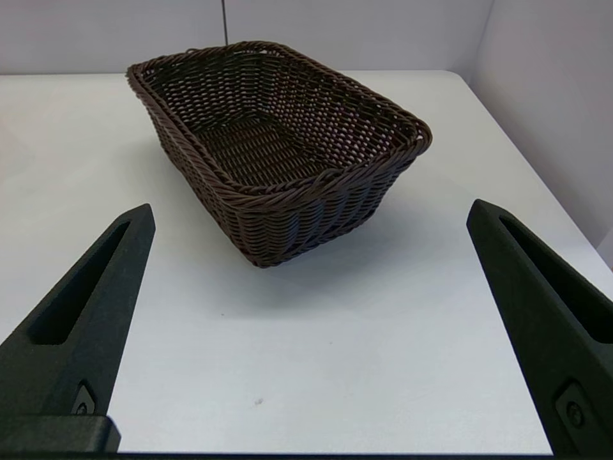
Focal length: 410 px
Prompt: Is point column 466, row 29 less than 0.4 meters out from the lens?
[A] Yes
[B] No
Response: B

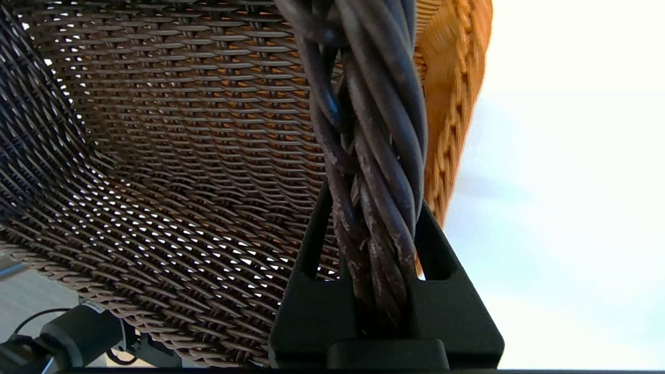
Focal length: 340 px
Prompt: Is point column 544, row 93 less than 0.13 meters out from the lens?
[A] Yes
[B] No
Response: B

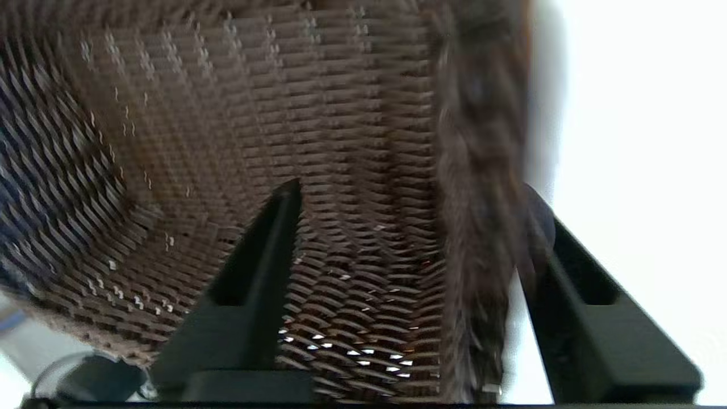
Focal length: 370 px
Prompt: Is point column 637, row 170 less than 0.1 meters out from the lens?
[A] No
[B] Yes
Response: A

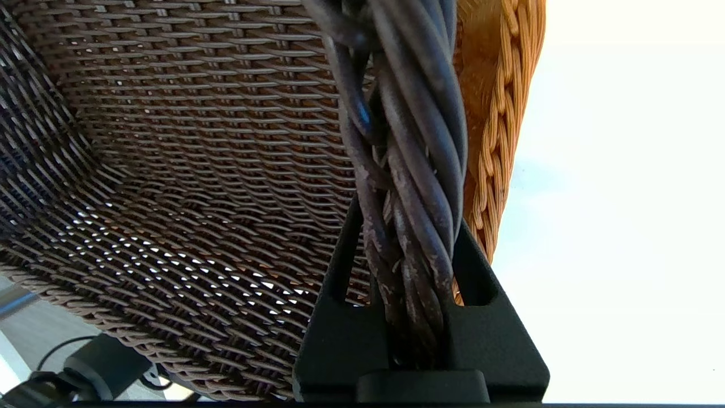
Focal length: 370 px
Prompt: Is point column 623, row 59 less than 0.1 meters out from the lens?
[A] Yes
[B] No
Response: B

